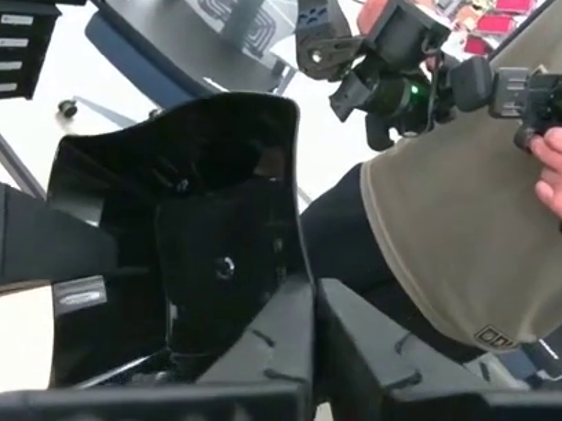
<question>Verify: pixel <500, 336> has smaller depth from the camera than pixel <300, 361>. (yes/no)</question>
<answer>No</answer>
<question>Report the depth value at pixel <404, 260>. Reply in plain English.</question>
<answer>Pixel <404, 260> lies at roughly 29.5 in from the camera.</answer>
<question>I need to know which is nearer the camera, the beige shirt @ <456, 229> or pixel <145, 213>. Reply in plain English.</question>
<answer>In the comparison between the beige shirt @ <456, 229> and pixel <145, 213>, the closer to the camera is pixel <145, 213>.</answer>
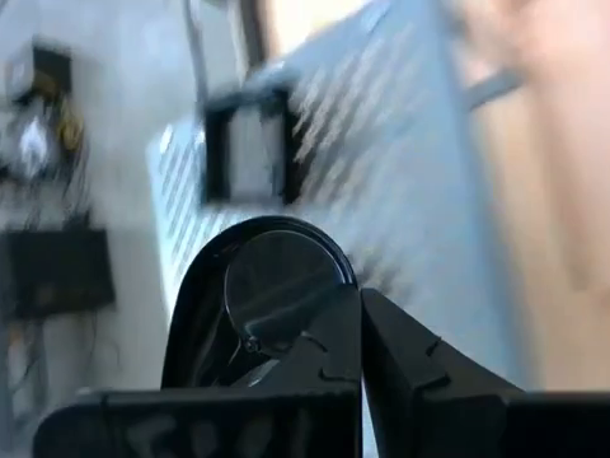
<question>Verify: pixel <242, 261> has smaller depth from the camera than pixel <590, 182>. (yes/no)</question>
<answer>Yes</answer>
<question>Report the depth value at the glossy black mini plate @ <262, 286>. Reply in plain English.</question>
<answer>The glossy black mini plate @ <262, 286> lies at roughly 4.6 in from the camera.</answer>
<question>I need to know which is nearer the camera, pixel <603, 122> or pixel <435, 46>. Reply in plain English.</question>
<answer>In the comparison between pixel <603, 122> and pixel <435, 46>, the closer to the camera is pixel <435, 46>.</answer>
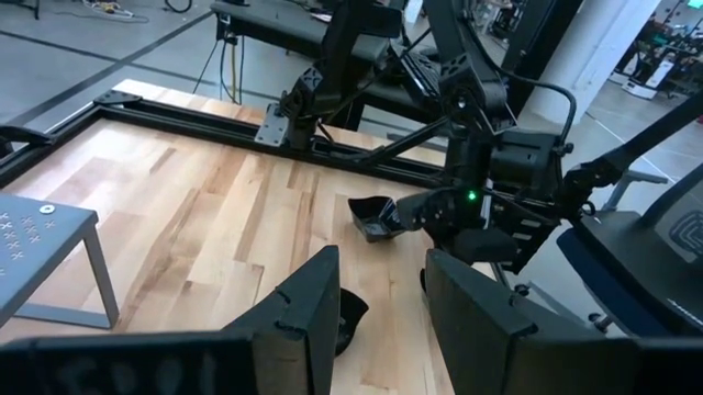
<question>Verify: pixel <68, 24> has smaller depth from the camera than the dish @ <372, 215>. (yes/no)</question>
<answer>No</answer>
<question>Report the depth value at pixel <582, 247>. Reply in plain English.</question>
<answer>Pixel <582, 247> lies at roughly 51.2 in from the camera.</answer>
<question>I need to know which is nearer the camera, pixel <640, 199> or pixel <226, 317>. Reply in plain English.</question>
<answer>In the comparison between pixel <640, 199> and pixel <226, 317>, the closer to the camera is pixel <226, 317>.</answer>
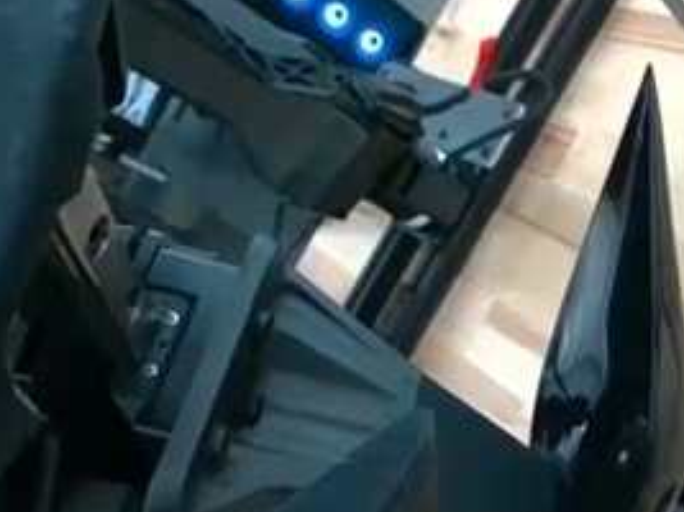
<question>Verify: pixel <464, 90> has smaller depth from the camera than the teardrop plate @ <616, 380>. (yes/no)</question>
<answer>No</answer>
<question>Report the depth value at pixel <321, 272>. Reply in plain English.</question>
<answer>Pixel <321, 272> lies at roughly 28.2 in from the camera.</answer>
<question>I need to know which is nearer the camera, pixel <657, 3> or pixel <372, 339>. Reply in plain English.</question>
<answer>In the comparison between pixel <657, 3> and pixel <372, 339>, the closer to the camera is pixel <372, 339>.</answer>
